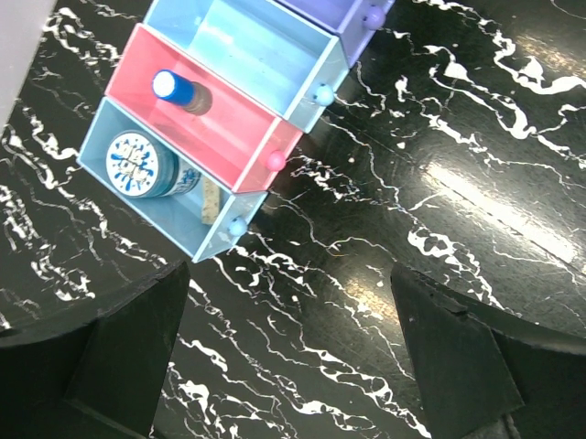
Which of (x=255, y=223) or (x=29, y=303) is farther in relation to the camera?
(x=29, y=303)

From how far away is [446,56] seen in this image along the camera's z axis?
1.058 feet

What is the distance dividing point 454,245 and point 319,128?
173 mm

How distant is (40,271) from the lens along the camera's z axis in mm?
473

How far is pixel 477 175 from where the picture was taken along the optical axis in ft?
1.062

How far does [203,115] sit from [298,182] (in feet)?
0.419

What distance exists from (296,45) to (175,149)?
159 mm

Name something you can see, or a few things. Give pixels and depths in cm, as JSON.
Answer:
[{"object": "cylinder", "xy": [179, 89], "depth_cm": 32.9}, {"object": "disc", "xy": [130, 163], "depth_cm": 33.3}, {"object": "light blue bin", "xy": [99, 157], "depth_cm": 36.6}, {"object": "pink bin", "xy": [241, 139], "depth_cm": 37.7}]

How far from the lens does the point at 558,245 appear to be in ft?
1.021

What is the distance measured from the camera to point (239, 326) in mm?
400

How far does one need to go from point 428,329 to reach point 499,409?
1.51 inches

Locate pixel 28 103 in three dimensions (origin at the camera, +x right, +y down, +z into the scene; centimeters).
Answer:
(-34.2, -15.4, 45.4)

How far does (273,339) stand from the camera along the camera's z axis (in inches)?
15.38

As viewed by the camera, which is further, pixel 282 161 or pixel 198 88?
pixel 198 88

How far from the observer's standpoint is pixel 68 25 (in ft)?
1.407

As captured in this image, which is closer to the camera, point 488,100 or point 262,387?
point 488,100

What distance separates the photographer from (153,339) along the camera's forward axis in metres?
0.113

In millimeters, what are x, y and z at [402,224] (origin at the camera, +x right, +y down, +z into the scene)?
(104, 2, 345)
